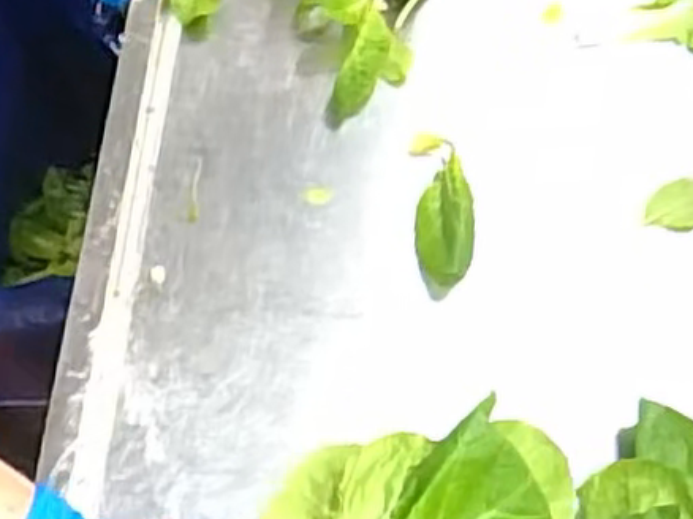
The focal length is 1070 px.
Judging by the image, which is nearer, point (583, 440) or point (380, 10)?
point (583, 440)

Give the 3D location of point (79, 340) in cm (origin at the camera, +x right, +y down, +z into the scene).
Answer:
(-13.9, 4.3, 56.1)

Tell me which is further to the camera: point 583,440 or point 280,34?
point 280,34

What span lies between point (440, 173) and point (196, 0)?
0.184 metres

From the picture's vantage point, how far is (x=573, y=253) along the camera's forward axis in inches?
24.53

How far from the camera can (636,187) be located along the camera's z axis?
0.639 metres

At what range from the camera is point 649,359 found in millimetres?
598

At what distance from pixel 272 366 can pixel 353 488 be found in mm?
195

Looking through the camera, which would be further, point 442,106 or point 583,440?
point 442,106

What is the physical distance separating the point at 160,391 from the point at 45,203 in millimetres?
584

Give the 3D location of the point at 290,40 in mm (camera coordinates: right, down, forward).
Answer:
(-35, -136, 669)

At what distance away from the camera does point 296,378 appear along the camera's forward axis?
0.576 m

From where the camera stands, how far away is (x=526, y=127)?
2.139 feet

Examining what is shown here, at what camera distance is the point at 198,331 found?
58.1 centimetres

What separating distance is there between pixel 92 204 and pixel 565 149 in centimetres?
28.0

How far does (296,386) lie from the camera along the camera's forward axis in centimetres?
57.4

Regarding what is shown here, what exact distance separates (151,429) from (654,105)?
14.16 inches

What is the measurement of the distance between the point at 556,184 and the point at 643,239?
60mm

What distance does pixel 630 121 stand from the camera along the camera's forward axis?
656mm

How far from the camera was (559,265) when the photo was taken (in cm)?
62.1

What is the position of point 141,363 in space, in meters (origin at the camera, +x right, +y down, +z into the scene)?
(-0.110, 0.055, 0.573)
